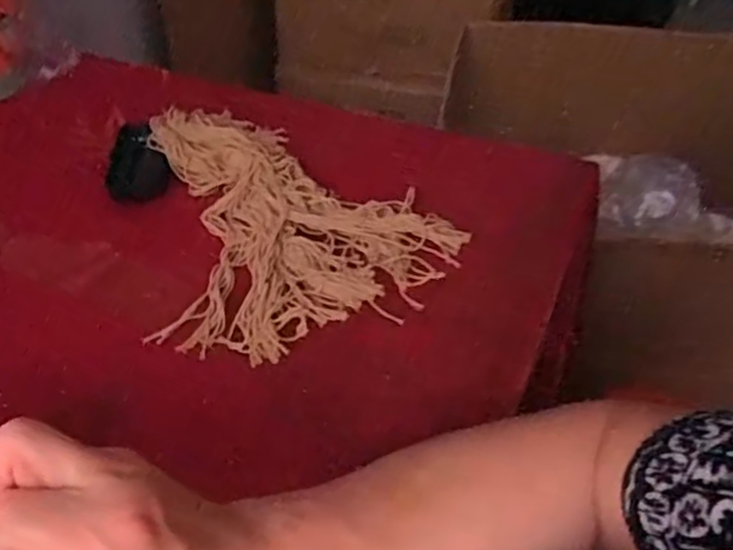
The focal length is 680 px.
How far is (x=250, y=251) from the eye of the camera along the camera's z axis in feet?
1.854

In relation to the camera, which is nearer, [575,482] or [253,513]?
[253,513]

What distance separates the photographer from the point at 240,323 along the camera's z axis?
500mm

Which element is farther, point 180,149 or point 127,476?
point 180,149

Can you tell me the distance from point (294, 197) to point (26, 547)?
0.410 m

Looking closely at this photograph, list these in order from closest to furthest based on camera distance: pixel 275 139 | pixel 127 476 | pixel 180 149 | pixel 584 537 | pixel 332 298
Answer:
pixel 127 476 < pixel 584 537 < pixel 332 298 < pixel 180 149 < pixel 275 139

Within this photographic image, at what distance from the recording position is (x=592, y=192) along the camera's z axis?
0.713m

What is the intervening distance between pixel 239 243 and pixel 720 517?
0.400m

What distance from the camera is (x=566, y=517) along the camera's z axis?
348 millimetres

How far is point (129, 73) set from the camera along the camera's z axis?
82.8 centimetres

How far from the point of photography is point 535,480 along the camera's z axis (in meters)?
0.349

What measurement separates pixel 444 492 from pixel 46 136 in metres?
0.699

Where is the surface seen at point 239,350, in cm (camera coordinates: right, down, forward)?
(-9.6, 5.6, 49.2)

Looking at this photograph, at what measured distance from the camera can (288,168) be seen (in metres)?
0.623

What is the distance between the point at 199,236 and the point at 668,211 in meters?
0.484

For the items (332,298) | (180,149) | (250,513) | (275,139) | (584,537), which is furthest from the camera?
(275,139)

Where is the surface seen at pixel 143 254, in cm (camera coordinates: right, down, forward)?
(-19.6, -1.8, 57.0)

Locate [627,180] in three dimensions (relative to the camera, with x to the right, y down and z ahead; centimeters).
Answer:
(27.4, -10.1, 79.3)

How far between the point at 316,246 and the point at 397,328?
0.310 ft

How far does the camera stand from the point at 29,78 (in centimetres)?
77.1

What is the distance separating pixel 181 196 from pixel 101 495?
0.429 m

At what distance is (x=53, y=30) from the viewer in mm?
770

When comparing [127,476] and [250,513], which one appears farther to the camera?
[250,513]
